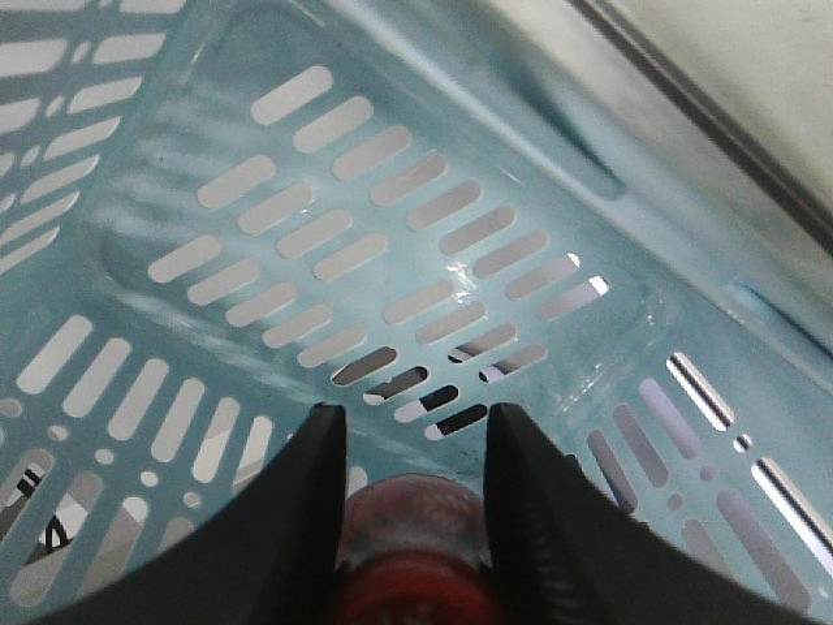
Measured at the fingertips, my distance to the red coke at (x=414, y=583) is 3.4 centimeters.
